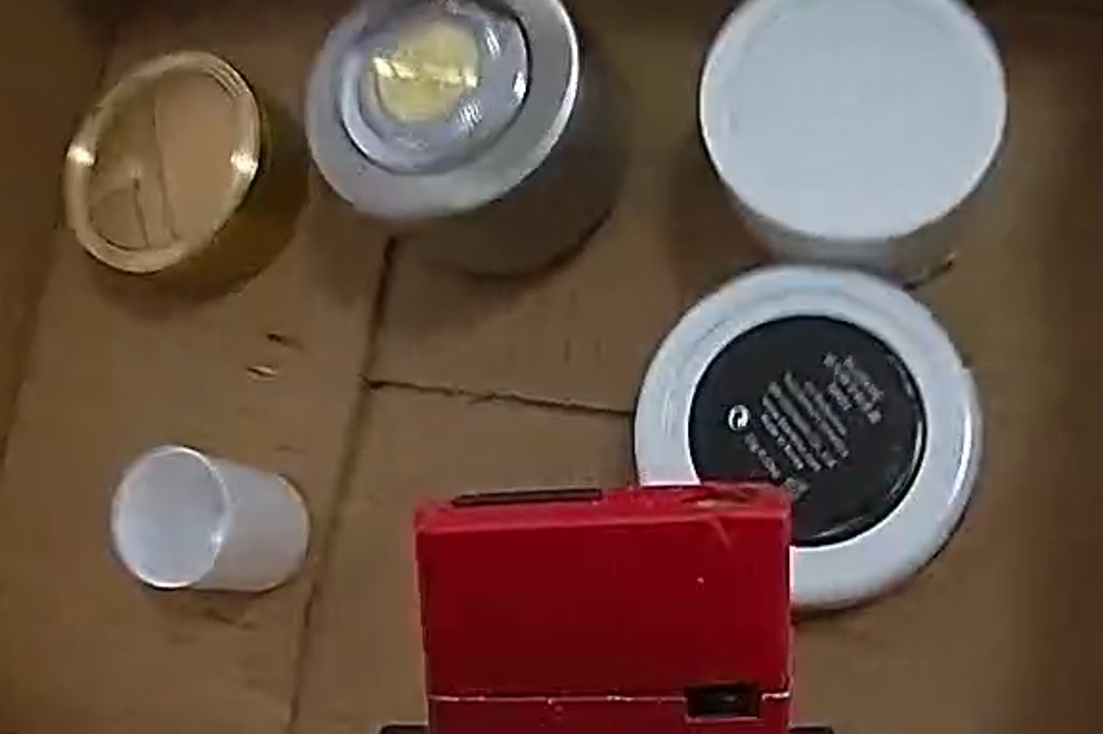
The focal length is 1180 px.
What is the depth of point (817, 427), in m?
0.237
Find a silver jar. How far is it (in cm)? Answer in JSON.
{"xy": [446, 94], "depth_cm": 24.7}
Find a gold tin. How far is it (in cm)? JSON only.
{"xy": [159, 165], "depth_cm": 29.1}
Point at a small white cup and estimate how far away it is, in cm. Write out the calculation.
Position in the image: (197, 520)
Opposite edges: (206, 593), (212, 460)
Size in the image = sqrt((212 - 206)**2 + (593 - 460)**2) = 133 px
True size ~ 3.1 cm
Distance = focal length * true size / size in the image = 1180 * 3.1 / 133 = 27.5 cm
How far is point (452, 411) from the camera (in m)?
0.292
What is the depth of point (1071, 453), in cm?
25.0
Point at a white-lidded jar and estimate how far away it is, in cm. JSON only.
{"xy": [855, 102], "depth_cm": 23.3}
